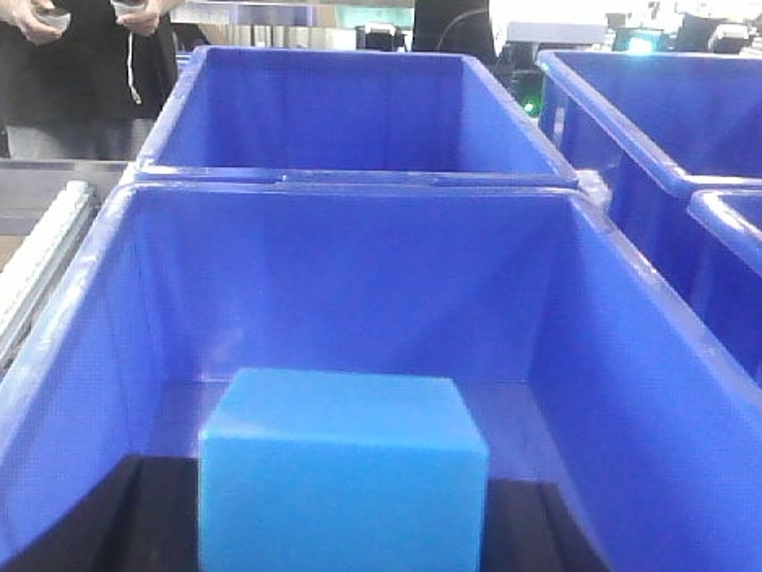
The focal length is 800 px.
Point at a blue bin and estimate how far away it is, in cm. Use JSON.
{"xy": [251, 114], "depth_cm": 100.4}
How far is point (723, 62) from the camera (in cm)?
99.4
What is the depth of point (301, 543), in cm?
9.6
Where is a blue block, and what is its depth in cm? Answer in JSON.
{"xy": [345, 480], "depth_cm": 9.3}
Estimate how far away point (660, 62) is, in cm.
98.7
